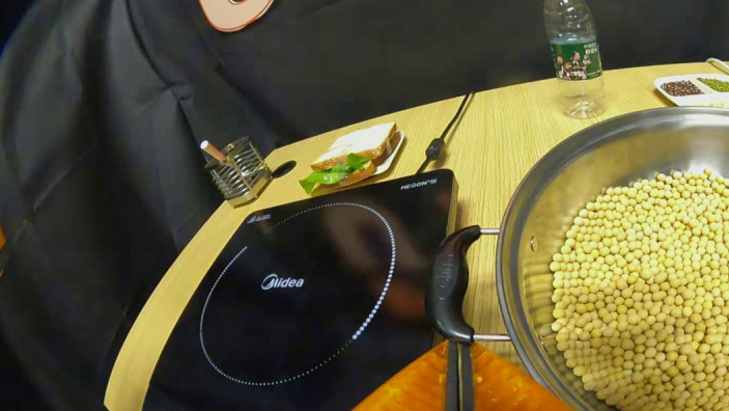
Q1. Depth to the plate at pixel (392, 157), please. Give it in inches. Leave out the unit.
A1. 17.5

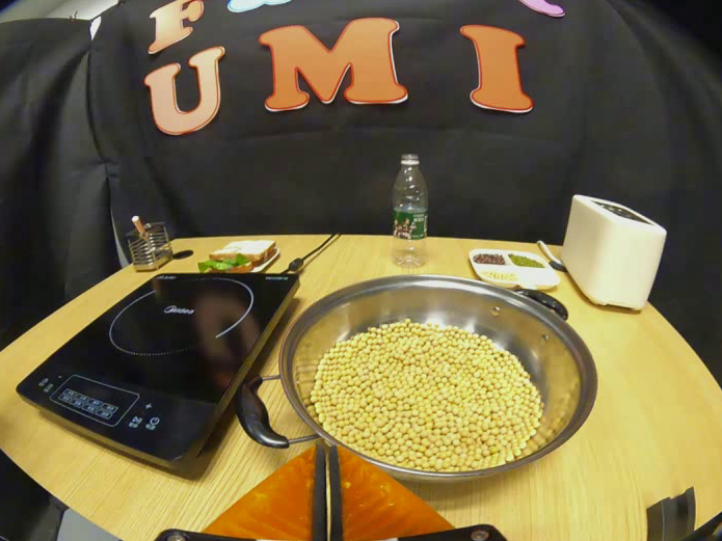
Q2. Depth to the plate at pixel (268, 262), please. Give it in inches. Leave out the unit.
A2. 24.6

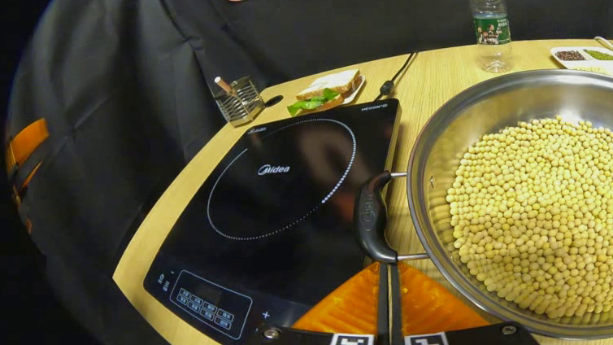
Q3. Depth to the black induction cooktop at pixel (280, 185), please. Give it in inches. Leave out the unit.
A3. 10.4

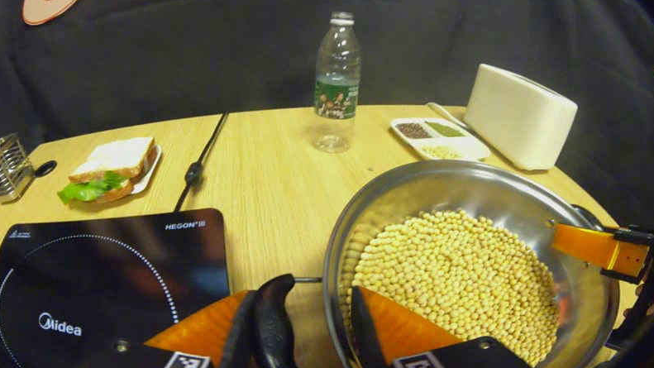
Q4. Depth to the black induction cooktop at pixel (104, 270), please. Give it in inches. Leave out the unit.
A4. 5.3

